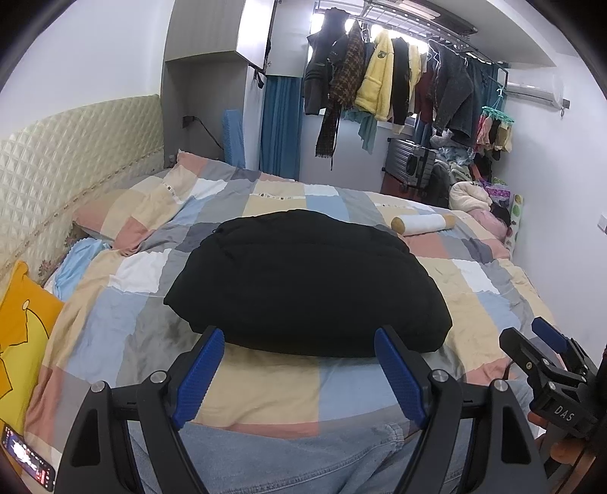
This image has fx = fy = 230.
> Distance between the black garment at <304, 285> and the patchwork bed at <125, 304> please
around 41.1 cm
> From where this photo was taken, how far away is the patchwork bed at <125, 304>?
around 41.9 cm
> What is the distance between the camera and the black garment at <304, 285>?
around 36.2 cm
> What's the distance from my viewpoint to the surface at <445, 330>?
around 38.4 cm
